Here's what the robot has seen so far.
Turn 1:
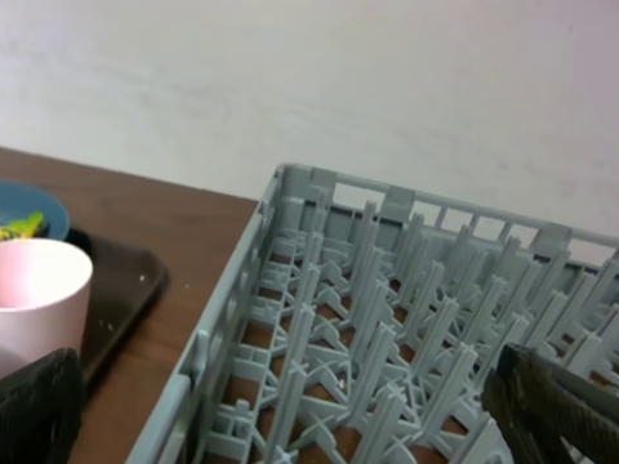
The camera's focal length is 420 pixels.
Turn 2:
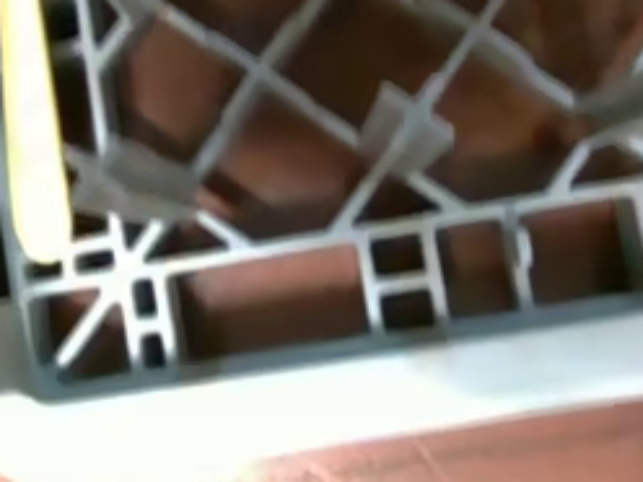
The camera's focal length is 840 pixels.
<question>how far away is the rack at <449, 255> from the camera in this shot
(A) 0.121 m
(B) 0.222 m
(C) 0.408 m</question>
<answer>B</answer>
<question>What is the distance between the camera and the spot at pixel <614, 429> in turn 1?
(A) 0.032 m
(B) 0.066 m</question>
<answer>B</answer>
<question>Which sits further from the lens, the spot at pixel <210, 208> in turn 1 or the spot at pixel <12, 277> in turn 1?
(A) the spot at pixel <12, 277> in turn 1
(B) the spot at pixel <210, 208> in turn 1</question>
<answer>B</answer>
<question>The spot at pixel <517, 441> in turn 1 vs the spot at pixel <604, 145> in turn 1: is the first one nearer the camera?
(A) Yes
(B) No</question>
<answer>A</answer>
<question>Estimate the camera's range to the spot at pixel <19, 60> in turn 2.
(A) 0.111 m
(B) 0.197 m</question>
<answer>B</answer>
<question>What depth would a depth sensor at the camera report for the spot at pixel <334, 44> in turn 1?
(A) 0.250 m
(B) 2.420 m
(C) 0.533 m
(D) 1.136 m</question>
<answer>C</answer>
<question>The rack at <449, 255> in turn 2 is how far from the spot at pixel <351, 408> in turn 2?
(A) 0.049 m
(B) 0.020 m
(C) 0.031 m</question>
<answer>A</answer>
